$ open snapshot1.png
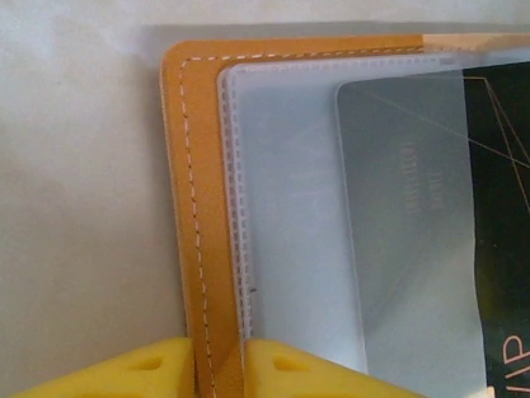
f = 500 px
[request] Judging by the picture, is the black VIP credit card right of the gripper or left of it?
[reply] right
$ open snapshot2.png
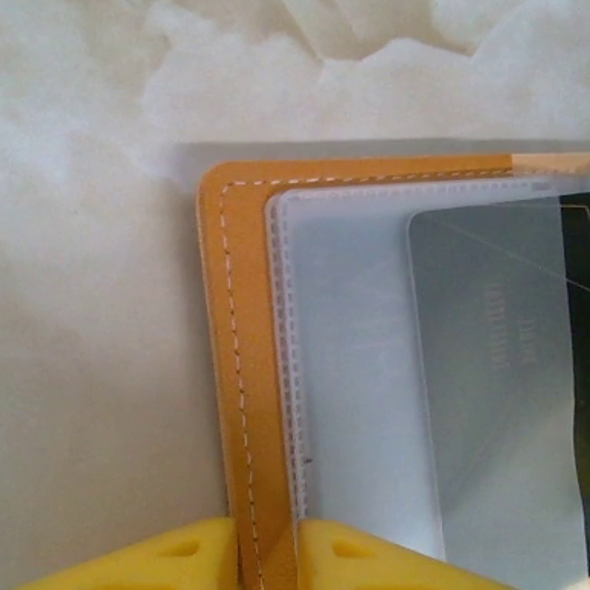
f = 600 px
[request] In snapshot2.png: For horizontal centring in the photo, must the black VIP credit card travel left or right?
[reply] left
